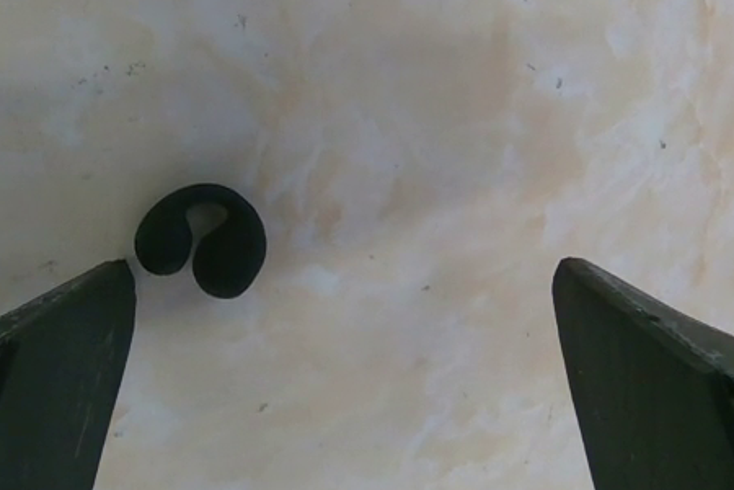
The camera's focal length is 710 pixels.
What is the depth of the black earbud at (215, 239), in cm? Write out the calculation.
Physical span ≈ 2.9 cm
Endpoints: (148, 214), (264, 258)
Apparent span = √((264 - 148)² + (258 - 214)²) = 124 px
Depth = focal length · physical span / apparent span = 710 · 2.9 / 124 = 16.6 cm
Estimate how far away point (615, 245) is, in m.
0.232
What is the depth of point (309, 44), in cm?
15.1
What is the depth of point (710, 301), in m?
0.275
